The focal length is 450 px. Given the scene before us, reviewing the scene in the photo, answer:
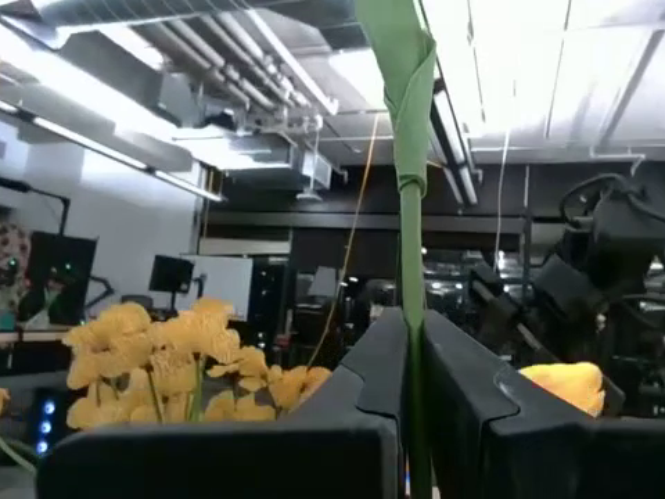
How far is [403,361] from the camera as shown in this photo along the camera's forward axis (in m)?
0.077

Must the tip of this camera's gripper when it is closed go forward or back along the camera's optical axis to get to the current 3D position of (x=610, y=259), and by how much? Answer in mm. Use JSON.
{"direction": "forward", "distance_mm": 267}

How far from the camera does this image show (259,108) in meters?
4.112

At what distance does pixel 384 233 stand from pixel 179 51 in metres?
2.756

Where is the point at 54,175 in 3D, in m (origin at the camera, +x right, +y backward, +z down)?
(-2.400, -4.085, -0.642)

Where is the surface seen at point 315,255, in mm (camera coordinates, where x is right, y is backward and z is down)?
(-191, -5301, 75)

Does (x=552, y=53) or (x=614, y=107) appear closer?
(x=552, y=53)

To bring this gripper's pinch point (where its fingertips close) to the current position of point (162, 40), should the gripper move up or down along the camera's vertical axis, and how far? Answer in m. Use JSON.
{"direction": "up", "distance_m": 1.489}

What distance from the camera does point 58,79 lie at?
137.96 inches

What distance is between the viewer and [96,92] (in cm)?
363.3

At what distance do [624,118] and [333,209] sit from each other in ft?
10.246

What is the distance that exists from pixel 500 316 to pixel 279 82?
3.545 m

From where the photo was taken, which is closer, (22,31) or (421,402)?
(421,402)

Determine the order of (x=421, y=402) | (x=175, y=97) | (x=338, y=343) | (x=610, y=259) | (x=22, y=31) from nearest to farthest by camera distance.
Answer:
(x=421, y=402), (x=610, y=259), (x=22, y=31), (x=175, y=97), (x=338, y=343)

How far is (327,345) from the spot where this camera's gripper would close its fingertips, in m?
4.585

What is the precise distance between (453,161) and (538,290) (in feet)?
9.996

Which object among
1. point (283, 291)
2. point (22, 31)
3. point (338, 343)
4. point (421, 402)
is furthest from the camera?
point (283, 291)

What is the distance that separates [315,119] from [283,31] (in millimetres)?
1100

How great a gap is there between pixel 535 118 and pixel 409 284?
4.503 metres

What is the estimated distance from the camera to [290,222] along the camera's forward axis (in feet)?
17.919

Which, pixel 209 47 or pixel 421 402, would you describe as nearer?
pixel 421 402

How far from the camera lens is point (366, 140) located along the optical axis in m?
4.740

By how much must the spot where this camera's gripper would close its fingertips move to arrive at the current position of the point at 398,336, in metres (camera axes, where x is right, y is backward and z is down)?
(-0.006, 0.020, -0.003)

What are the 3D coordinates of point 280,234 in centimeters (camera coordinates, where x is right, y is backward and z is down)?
(-61.1, -547.6, -17.3)

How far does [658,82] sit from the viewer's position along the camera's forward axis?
10.888 ft

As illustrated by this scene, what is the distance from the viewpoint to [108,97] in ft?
12.187

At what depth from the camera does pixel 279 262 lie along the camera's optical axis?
17.840 ft
